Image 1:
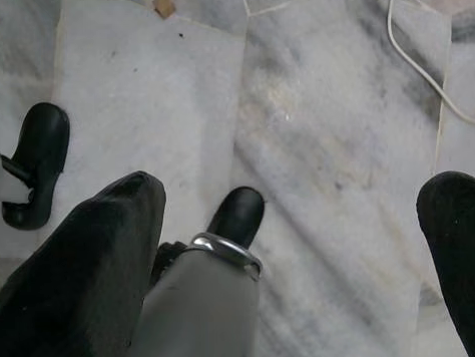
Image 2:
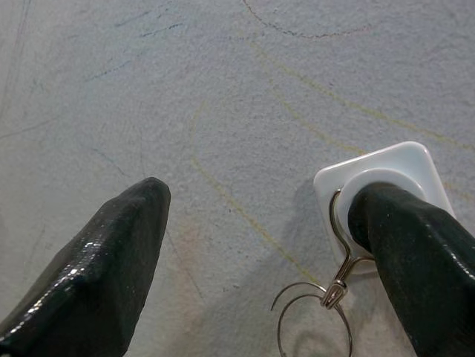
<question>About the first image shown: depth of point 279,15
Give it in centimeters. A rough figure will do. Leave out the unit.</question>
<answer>62</answer>
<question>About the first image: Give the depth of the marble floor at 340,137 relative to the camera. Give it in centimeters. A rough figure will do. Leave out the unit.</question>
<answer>63</answer>
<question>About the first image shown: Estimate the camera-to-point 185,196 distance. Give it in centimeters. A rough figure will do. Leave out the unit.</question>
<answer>64</answer>
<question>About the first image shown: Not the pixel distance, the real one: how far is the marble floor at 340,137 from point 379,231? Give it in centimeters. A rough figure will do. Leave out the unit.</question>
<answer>16</answer>
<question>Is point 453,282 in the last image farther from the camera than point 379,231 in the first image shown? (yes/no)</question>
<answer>no</answer>
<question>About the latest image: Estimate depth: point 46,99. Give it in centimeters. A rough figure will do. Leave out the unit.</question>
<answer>21</answer>
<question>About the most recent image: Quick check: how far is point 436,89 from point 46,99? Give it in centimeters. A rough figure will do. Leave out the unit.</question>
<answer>23</answer>
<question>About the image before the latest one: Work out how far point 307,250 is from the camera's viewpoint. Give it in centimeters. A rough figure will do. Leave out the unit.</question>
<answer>63</answer>
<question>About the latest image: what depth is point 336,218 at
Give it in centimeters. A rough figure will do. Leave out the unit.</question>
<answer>11</answer>
